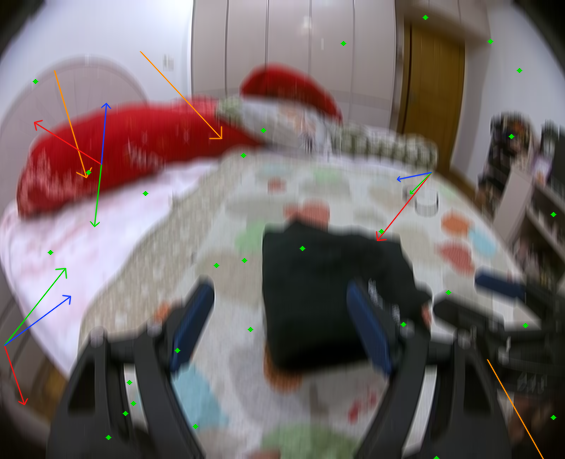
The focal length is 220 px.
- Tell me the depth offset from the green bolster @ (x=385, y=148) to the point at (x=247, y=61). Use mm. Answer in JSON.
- {"result_mm": 1009}
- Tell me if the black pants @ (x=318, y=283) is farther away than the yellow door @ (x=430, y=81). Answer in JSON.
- {"result": false}
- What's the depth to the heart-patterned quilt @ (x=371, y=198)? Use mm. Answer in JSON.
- {"result_mm": 468}
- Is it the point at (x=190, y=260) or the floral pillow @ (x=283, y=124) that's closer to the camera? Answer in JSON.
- {"result": "point at (x=190, y=260)"}
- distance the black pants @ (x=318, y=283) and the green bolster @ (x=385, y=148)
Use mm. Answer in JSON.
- {"result_mm": 655}
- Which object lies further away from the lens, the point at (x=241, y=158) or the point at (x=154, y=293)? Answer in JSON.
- {"result": "point at (x=241, y=158)"}
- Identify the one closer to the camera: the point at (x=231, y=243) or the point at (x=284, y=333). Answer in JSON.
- {"result": "point at (x=284, y=333)"}
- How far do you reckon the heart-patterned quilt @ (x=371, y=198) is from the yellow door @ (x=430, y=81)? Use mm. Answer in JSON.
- {"result_mm": 2874}
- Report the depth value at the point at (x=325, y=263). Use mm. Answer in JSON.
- {"result_mm": 242}
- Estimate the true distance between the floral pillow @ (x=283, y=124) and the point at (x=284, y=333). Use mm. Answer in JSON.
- {"result_mm": 658}
